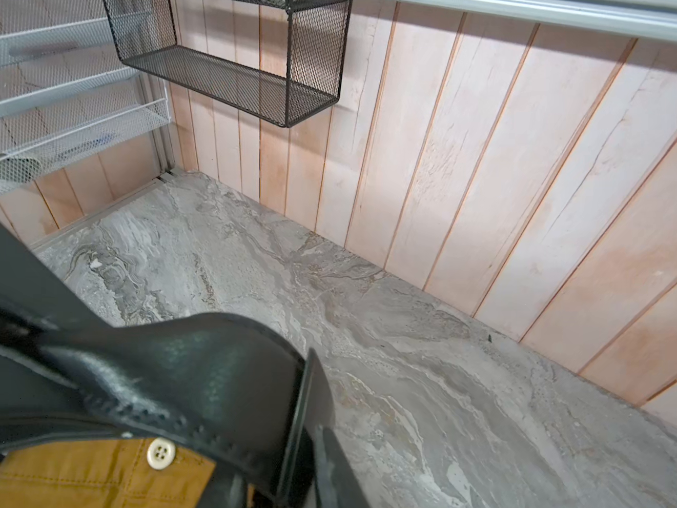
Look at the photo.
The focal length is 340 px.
Work out how far the spot at pixel column 23, row 287 is from the camera's viewpoint. [cm] Leave out the unit.
7.3
If I'm looking through this camera, how far away is the spot at pixel column 299, row 360 in cm? Leave out the unit.
9.6
The spot at pixel column 292, row 190 is less than 100 cm from camera, true?
Yes
Does the spot at pixel column 345, row 332 appear closer to the camera than the spot at pixel column 668, row 0 in this picture?
No
Say the depth of the spot at pixel column 451, row 491. [cm] Leave out the unit.
38.4
Depth to the spot at pixel column 113, row 241, please. [cm] Leave out the unit.
57.3
Please determine how far apart the spot at pixel column 23, row 287 and the spot at pixel column 345, row 332 are. [cm] Leave out the unit.
44.9
